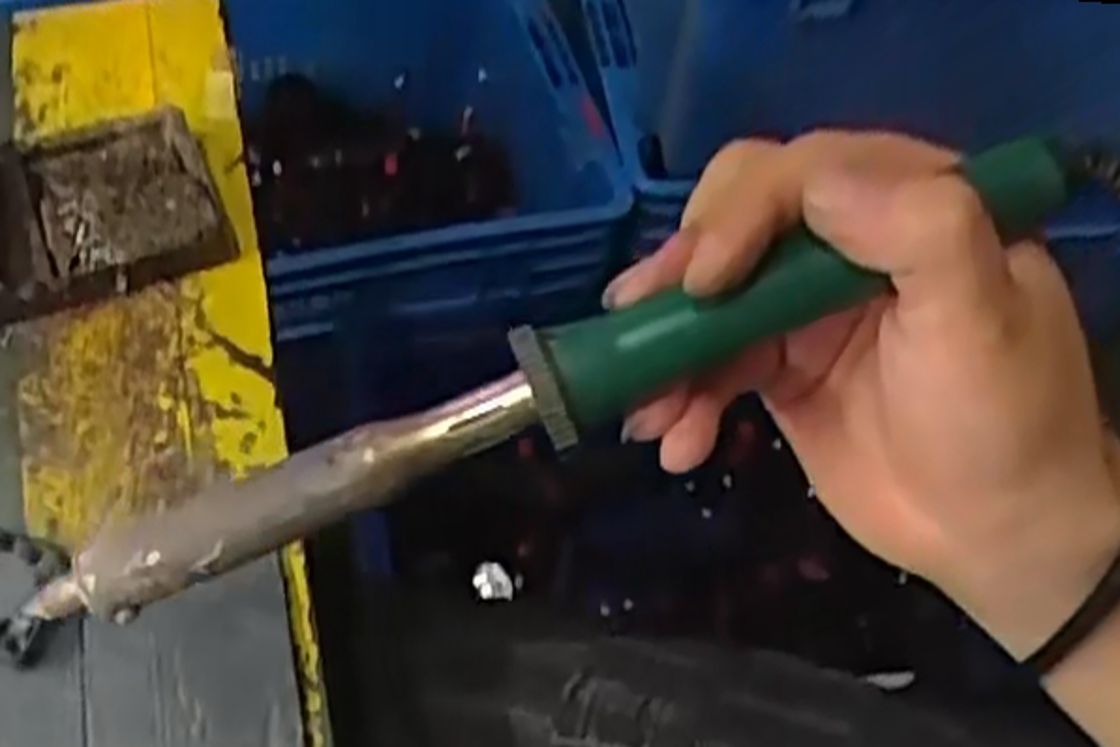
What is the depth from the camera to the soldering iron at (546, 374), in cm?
31.3
